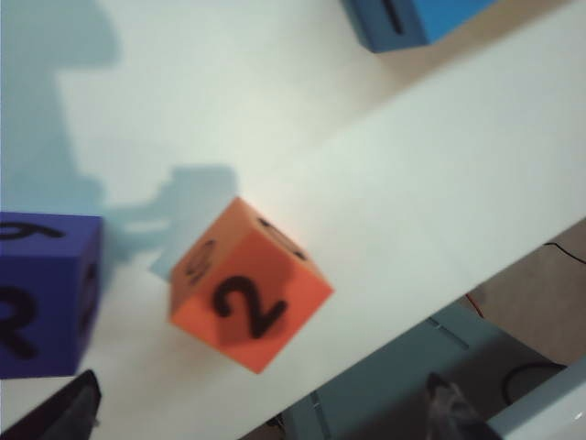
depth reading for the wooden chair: Wooden chair not found.
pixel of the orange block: (249,287)
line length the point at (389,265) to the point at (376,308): 2.9 cm.
